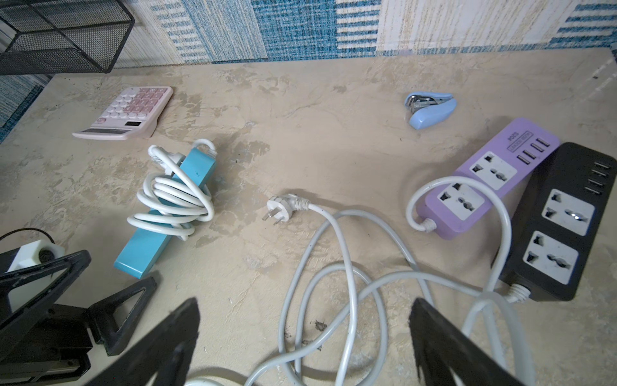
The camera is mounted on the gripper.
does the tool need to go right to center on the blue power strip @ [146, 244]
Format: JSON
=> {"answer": false}
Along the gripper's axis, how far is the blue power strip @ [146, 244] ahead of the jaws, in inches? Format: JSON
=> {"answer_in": 5.6}
